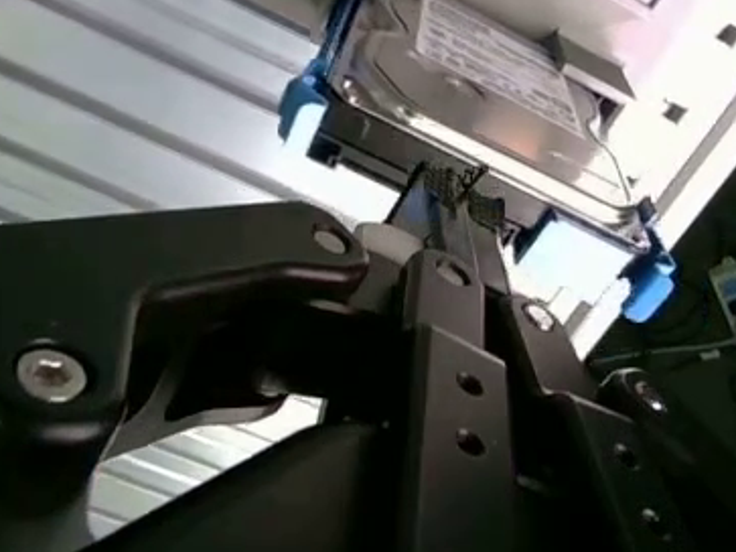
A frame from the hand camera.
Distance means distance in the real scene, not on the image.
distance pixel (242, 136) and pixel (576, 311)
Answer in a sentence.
Going straight from pixel (242, 136) to pixel (576, 311) covers 19.2 cm.
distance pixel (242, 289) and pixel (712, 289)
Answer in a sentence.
Going straight from pixel (242, 289) to pixel (712, 289) covers 136.7 cm.
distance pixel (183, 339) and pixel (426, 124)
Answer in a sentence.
Going straight from pixel (183, 339) to pixel (426, 124) covers 12.8 cm.
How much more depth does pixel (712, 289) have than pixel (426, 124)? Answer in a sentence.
Pixel (712, 289) is farther from the camera than pixel (426, 124) by 111.7 cm.
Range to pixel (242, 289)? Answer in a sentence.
The camera sees pixel (242, 289) at a depth of 10.0 cm.
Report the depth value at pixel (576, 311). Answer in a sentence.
The range from the camera to pixel (576, 311) is 41.8 cm.
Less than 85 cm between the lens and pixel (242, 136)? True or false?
true
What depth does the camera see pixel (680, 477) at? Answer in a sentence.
The picture puts pixel (680, 477) at a depth of 10.5 cm.
